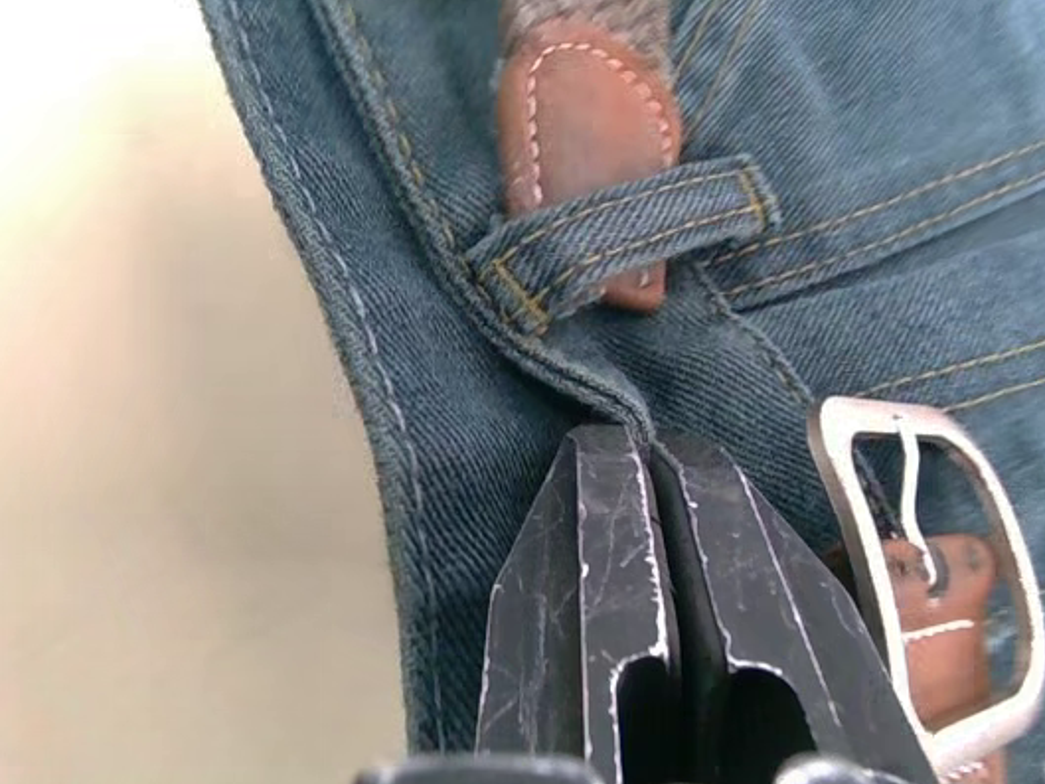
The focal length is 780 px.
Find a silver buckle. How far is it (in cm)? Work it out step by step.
Position in the image: (842, 419)
Edges: (889, 403), (996, 750)
Size in pixels = sqrt((996 - 889)^2 + (750 - 403)^2) = 363 px
Physical size: about 4.3 cm
Distance from the camera = focal length * physical size / size in pixels = 780 * 4.3 / 363 = 9.2 cm
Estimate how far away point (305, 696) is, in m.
0.095
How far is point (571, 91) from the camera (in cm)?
10.0
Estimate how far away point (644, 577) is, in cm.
6.3
